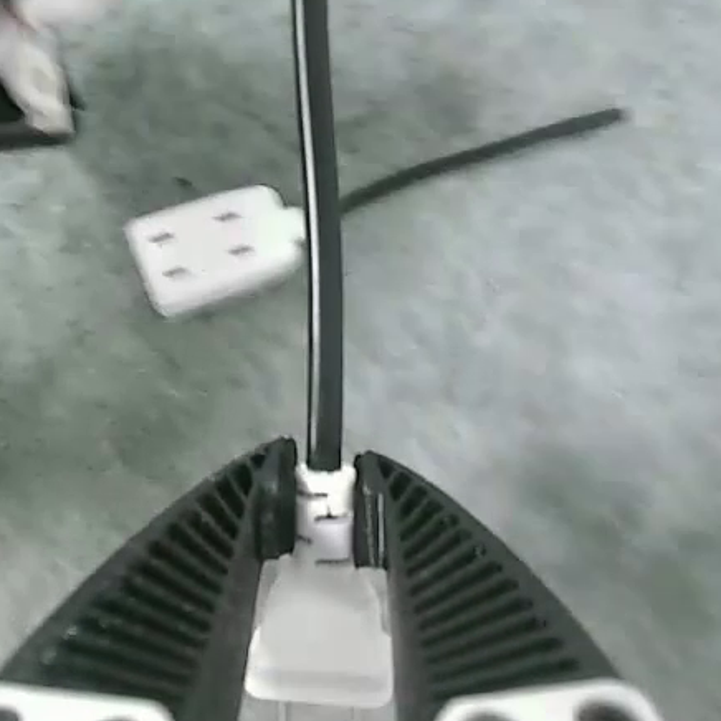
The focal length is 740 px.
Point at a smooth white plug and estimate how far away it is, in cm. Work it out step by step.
Location: (212, 250)
Endpoints: (205, 198), (238, 297)
Size in pixels = √((238 − 205)² + (297 − 198)²) = 104 px
Actual size ≈ 3.5 cm
Depth = focal length × actual size / size in pixels = 740 × 3.5 / 104 = 24.9 cm
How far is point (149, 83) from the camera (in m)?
0.27
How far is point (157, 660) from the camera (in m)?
0.08
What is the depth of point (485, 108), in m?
0.28
